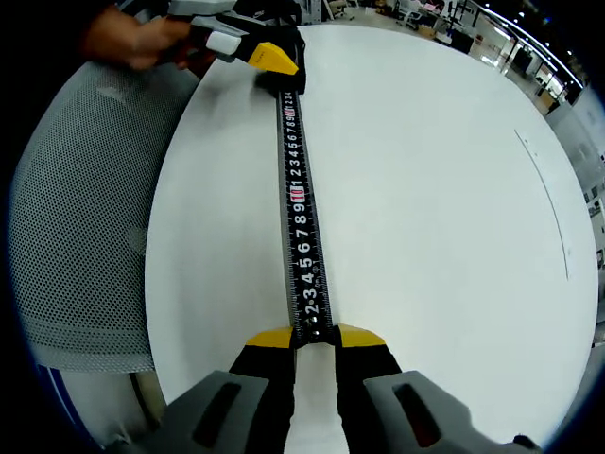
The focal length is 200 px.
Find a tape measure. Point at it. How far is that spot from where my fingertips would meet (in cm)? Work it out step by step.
Where the fingertips would meet: at (317, 325), depth ~ 12.5 cm
Tape measure: at (305, 269), depth ~ 12.5 cm
Forward = object depth - fingertip depth = 12.5 - 12.5 = 0.0 cm
Right of the fingertips ~ -0.7 cm
Down from the fingertips ~ -4.0 cm
Distance = sqrt(forward**2 + right**2 + down**2) = sqrt(0.0**2 + (-0.7)**2 + (-4.0)**2) = 4.1 cm
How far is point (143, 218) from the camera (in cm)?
16.6
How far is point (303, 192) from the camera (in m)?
0.143
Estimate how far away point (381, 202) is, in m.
0.153
